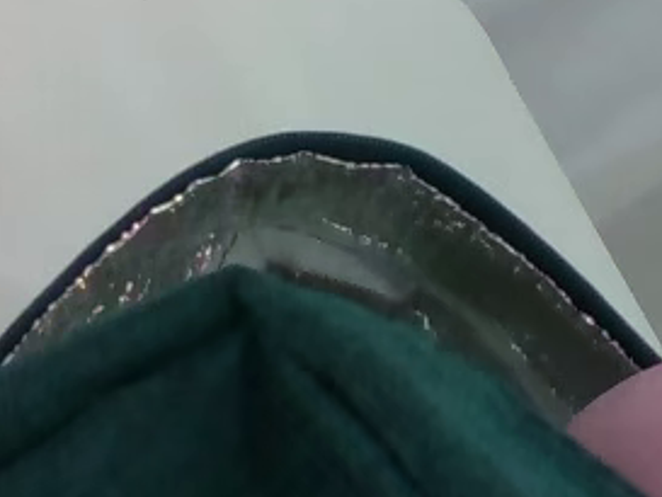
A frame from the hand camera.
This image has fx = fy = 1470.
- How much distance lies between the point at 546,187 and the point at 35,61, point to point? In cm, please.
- 39.0 centimeters
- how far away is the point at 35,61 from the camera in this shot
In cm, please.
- 48.3 centimeters
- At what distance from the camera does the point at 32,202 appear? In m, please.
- 0.441 meters
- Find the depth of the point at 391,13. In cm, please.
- 75.9 centimeters
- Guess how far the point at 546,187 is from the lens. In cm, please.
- 80.8 centimeters
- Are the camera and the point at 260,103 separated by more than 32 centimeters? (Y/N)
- Y
